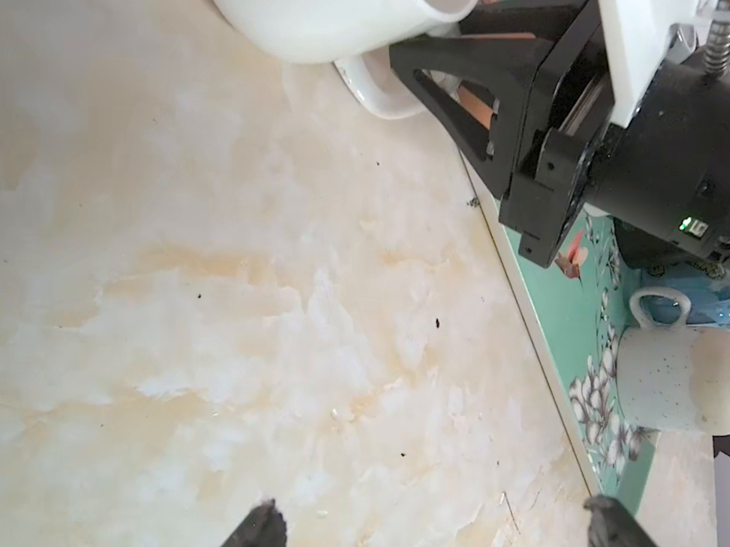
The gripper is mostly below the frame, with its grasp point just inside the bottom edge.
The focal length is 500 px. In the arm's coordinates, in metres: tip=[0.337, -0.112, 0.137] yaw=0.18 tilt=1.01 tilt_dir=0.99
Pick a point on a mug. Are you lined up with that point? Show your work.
Mug: at (682, 370)
Spot straight below the gripper: (161, 453)
Error right in the picture ≈ 0.395 m
Error up in the picture ≈ 0.019 m
Picture right, in the arm's axes = (cos(yaw), sin(yaw)) = (cos(0.18), sin(0.18)) = (0.984, 0.179)
Picture up, in the arm's axes = (-sin(yaw), cos(yaw)) = (-0.179, 0.984)
Move = error right × picture right + error up × picture up = 0.395 × (0.984, 0.179) + 0.019 × (-0.179, 0.984) = (0.385, 0.089) m
New position = tip + move = (0.337, -0.112) + (0.385, 0.089) = (0.722, -0.023) m
Distance to move = √(0.385² + 0.089²) = 0.395 m
Lined up (within 0.02 m)? 0.395 ≥ 0.02, so no
